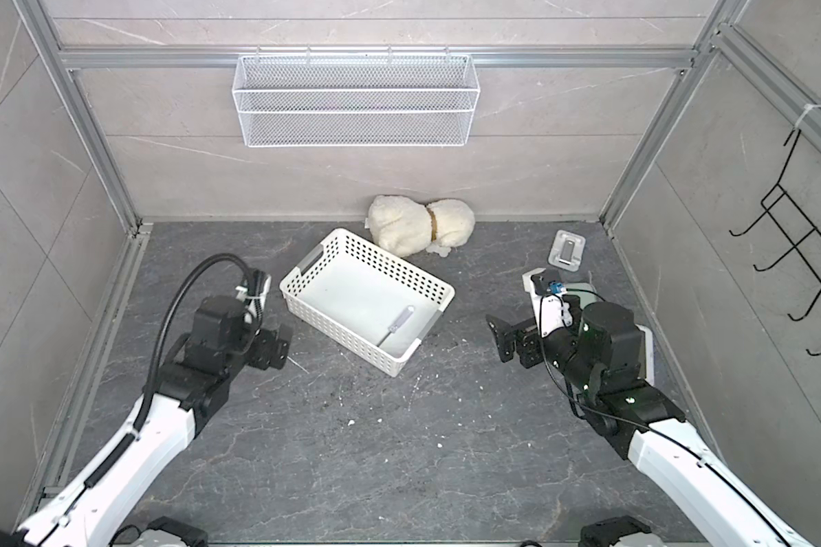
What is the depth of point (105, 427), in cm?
90.7
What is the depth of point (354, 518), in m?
0.808
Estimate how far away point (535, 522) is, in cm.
80.4
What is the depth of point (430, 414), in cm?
92.1
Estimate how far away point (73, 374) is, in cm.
102.4
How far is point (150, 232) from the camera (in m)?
1.222
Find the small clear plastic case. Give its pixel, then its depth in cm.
(568, 246), 116.2 cm
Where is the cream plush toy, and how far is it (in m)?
(403, 226), 1.088 m
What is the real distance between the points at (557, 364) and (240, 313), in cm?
43.7
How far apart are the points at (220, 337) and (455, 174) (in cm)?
75.9
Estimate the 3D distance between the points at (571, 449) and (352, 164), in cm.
72.5
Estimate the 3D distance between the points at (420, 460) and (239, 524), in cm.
31.6
